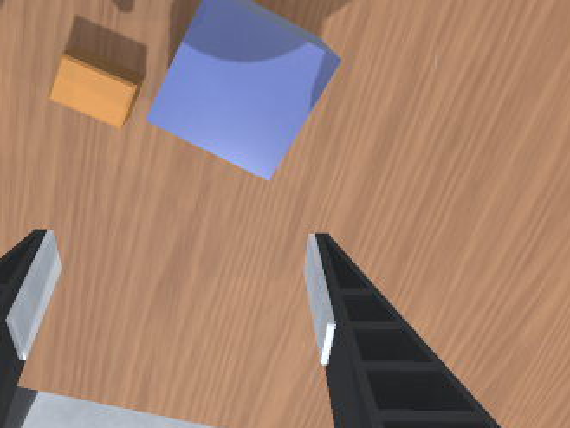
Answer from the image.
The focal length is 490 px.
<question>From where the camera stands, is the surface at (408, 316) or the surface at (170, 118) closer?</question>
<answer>surface at (170, 118)</answer>
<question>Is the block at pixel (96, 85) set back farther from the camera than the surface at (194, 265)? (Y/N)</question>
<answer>N</answer>
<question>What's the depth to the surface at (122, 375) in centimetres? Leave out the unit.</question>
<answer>25.2</answer>
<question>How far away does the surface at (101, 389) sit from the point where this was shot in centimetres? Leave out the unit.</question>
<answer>25.5</answer>
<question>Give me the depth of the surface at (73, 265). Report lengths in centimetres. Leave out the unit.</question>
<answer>21.9</answer>
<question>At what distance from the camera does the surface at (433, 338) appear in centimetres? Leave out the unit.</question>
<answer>25.2</answer>
